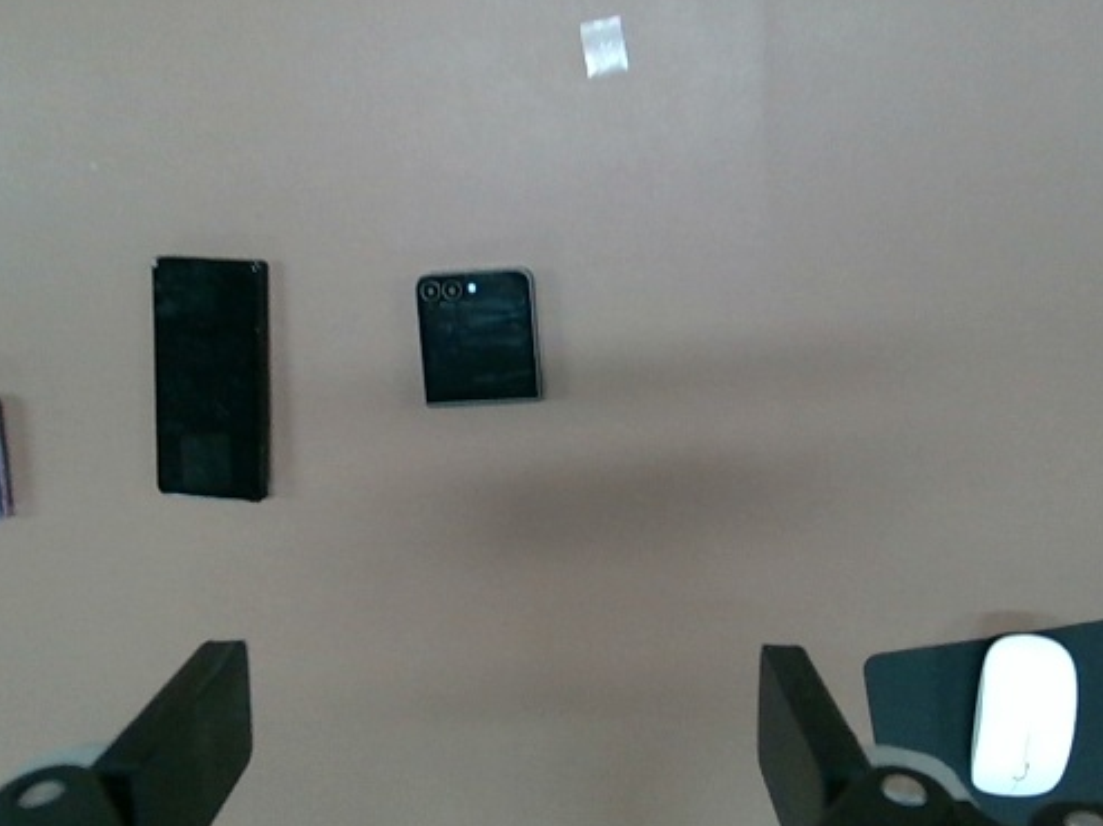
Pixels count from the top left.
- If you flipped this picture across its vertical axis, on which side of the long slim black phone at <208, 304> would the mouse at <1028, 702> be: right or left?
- Left.
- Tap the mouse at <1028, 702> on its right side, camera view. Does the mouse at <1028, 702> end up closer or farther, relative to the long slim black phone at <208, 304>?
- Closer.
